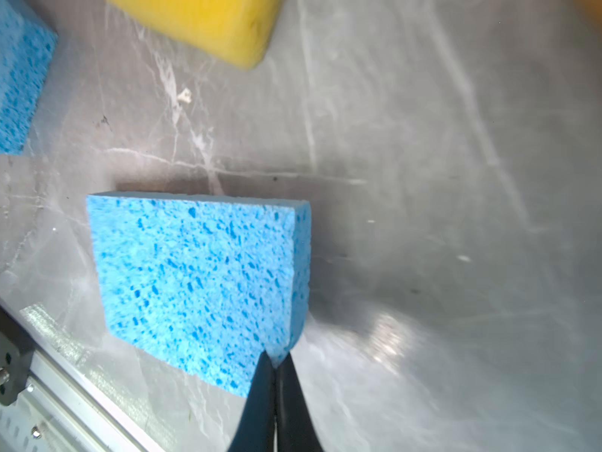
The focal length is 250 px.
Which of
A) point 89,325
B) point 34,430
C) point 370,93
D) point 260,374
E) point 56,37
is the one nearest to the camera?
point 260,374

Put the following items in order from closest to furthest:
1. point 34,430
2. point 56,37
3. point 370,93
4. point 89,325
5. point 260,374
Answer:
point 260,374 → point 370,93 → point 56,37 → point 89,325 → point 34,430

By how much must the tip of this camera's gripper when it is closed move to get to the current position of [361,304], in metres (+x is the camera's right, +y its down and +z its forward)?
(0.037, -0.015, 0.022)

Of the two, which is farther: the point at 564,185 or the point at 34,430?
the point at 34,430

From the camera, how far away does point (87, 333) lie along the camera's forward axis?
0.161 m

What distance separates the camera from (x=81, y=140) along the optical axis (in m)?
0.132

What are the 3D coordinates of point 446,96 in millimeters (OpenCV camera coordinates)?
(51, -43, 95)

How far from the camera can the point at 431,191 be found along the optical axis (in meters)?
0.102

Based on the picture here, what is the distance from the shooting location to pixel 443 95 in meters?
0.095

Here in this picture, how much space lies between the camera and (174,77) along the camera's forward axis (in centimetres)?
11.4

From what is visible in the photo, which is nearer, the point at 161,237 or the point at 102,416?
the point at 161,237

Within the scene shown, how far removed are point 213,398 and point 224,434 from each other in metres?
0.023

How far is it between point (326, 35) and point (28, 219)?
0.213 metres

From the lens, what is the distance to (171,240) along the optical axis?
98 mm

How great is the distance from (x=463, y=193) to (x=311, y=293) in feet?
0.235

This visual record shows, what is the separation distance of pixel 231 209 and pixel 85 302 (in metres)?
0.148

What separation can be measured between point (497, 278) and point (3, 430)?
15.42 inches

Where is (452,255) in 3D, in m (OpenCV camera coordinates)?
(0.058, 0.011, 0.105)

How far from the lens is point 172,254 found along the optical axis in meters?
0.100

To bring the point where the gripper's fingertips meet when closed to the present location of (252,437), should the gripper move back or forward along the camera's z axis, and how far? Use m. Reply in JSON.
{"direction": "back", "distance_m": 0.036}

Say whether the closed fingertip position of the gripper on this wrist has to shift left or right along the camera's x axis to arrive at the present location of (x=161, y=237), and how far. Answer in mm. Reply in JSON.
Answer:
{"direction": "left", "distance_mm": 47}

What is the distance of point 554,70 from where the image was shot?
0.290 ft

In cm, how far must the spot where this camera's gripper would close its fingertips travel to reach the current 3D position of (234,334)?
1.8

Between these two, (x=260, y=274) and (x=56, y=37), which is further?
(x=56, y=37)

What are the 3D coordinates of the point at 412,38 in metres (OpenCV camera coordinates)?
(0.039, -0.063, 0.093)

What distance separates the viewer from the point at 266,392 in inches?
2.85

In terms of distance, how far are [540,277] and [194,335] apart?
0.133 meters
